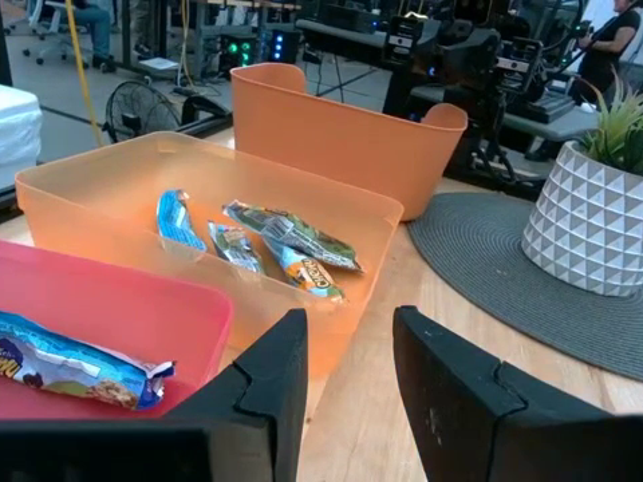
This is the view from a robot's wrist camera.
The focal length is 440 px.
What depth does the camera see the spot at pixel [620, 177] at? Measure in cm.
Around 40.4 centimeters
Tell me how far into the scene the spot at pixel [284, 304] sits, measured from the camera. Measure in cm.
Around 24.6 centimeters
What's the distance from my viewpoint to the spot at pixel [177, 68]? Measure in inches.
Around 163.6 inches
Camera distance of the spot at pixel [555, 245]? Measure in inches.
Around 18.1 inches
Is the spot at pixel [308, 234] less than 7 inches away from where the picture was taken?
No
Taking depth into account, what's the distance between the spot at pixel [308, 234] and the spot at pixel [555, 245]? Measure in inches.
Around 10.7 inches
